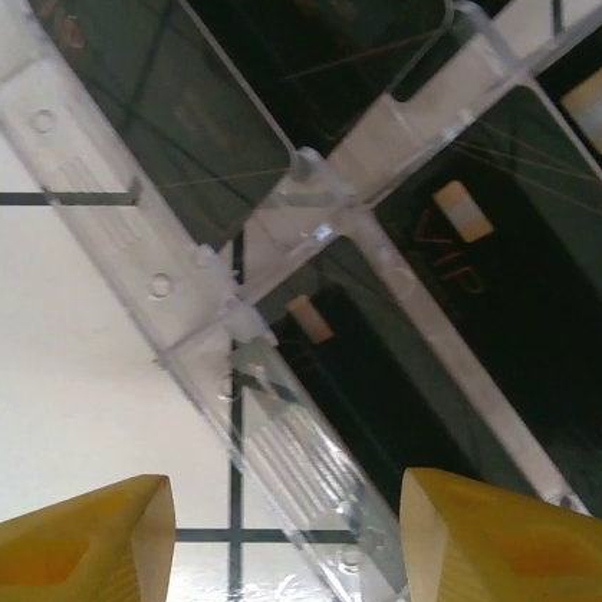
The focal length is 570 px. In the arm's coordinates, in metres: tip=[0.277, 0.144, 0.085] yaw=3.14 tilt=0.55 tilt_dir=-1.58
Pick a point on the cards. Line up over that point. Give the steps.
Cards: at (188, 86)
Where the gripper would land: (282, 432)
Gap right in the picture ≈ -0.018 m
Gap up in the picture ≈ 0.078 m
Picture right, in the arm's axes = (cos(yaw), sin(yaw)) = (cos(3.14), sin(3.14)) = (-1.000, 0.002)
Picture up, in the arm's axes = (-sin(yaw), cos(yaw)) = (-0.002, -1.000)
Move = gap right · picture right + gap up · picture up = -0.018 · (-1.000, 0.002) + 0.078 · (-0.002, -1.000) = (0.018, -0.078) m
Target = tip + move = (0.277, 0.144) + (0.018, -0.078) = (0.295, 0.066) m
Distance to move = √(0.018² + (-0.078)²) = 0.080 m
Lined up already (within 0.02 m)? 0.080 ≥ 0.02, so no
